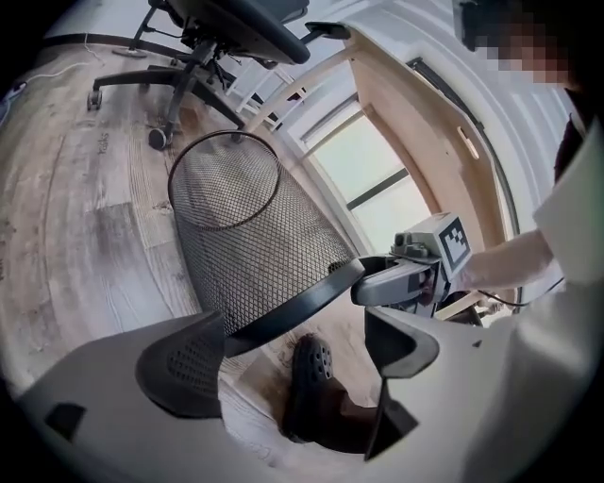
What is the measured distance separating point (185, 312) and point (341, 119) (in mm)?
1875

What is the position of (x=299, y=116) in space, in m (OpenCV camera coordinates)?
(0.000, -1.203, 1.112)

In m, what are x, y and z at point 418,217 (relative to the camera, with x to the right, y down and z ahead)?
(1.150, -0.230, 1.134)

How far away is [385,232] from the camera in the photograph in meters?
1.321

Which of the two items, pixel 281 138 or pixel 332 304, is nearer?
pixel 332 304

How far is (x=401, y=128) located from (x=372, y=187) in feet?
2.319

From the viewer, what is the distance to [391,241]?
131.0cm

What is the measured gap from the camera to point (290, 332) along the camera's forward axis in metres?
0.346

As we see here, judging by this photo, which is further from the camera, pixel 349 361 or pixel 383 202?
pixel 383 202

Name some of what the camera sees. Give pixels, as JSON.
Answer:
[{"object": "base ring", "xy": [293, 308]}]

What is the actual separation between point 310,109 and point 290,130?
28.3cm

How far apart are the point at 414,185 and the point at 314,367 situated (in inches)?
61.37

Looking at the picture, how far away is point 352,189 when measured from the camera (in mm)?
1374

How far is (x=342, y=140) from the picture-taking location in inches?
50.10

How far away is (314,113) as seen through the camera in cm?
114.9

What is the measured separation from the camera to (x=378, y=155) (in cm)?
115.8

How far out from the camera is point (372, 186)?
4.191ft

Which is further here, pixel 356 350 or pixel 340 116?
pixel 340 116
